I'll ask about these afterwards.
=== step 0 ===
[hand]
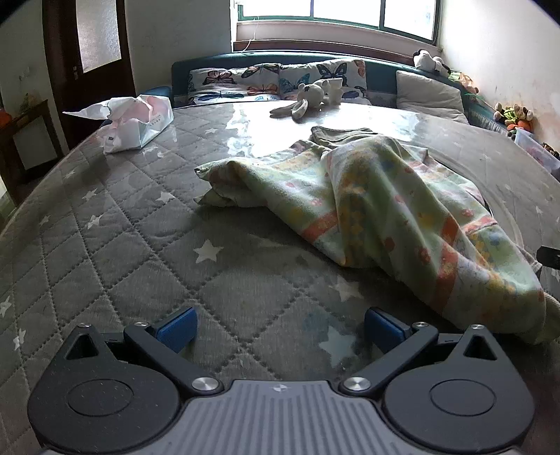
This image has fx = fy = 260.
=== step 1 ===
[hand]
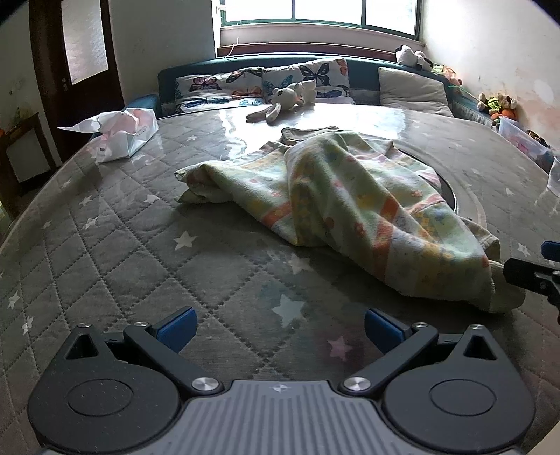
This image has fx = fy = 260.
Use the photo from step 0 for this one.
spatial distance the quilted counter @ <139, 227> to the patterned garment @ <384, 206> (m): 0.208
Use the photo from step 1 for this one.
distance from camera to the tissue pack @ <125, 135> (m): 0.352
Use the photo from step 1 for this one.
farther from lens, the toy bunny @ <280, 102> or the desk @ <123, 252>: toy bunny
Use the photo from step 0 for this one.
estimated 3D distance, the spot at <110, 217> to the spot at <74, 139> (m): 2.466
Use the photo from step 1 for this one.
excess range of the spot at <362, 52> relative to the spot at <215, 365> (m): 1.512
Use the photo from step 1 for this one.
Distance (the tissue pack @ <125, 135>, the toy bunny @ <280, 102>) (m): 0.312
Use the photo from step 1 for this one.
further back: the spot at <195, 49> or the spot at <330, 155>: spot at <195, 49>
